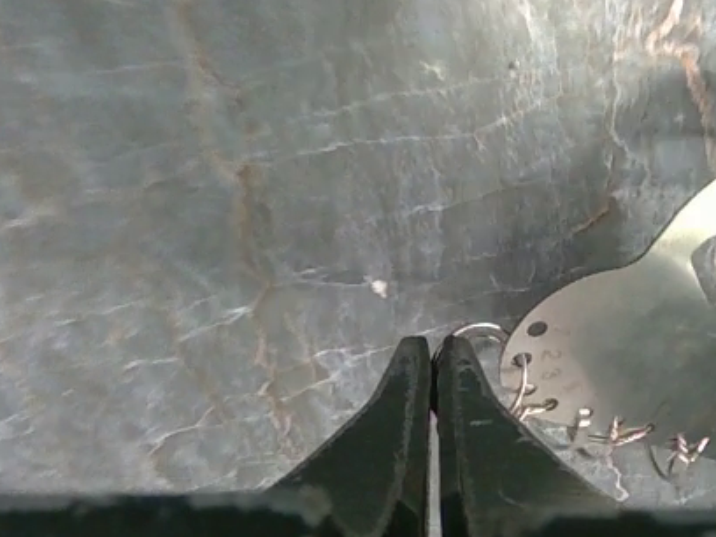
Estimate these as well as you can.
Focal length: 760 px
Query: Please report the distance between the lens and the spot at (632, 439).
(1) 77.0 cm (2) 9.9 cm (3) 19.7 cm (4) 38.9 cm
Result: (3)
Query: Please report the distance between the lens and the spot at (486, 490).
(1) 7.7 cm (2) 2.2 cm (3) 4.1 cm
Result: (1)
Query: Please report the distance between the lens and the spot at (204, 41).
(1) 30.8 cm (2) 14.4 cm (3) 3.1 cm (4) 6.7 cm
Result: (2)
